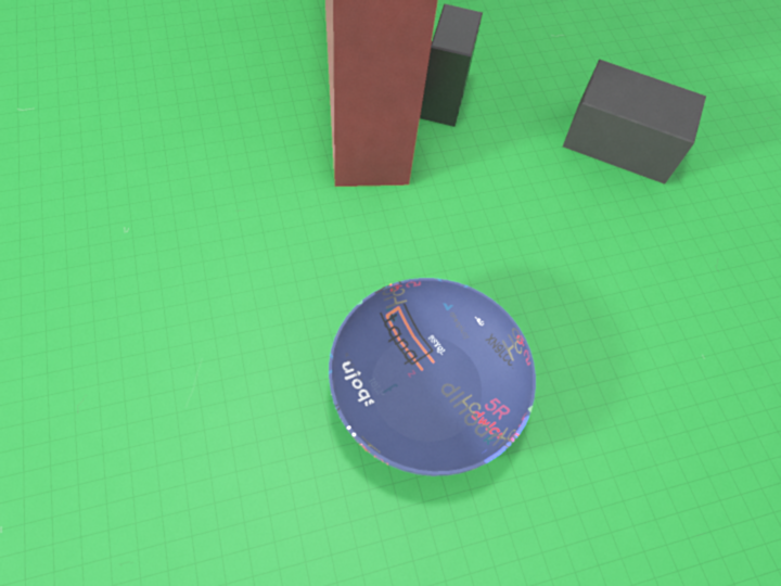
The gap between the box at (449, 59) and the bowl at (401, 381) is 12 centimeters.
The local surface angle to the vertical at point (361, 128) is 0 degrees.
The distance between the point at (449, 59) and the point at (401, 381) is 17 centimeters.
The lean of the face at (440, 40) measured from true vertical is 89 degrees.
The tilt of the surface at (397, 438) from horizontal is 28 degrees.
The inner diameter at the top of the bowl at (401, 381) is 9 centimeters.
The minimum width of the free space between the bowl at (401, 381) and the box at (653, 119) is 13 centimeters.
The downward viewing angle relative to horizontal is 62 degrees.
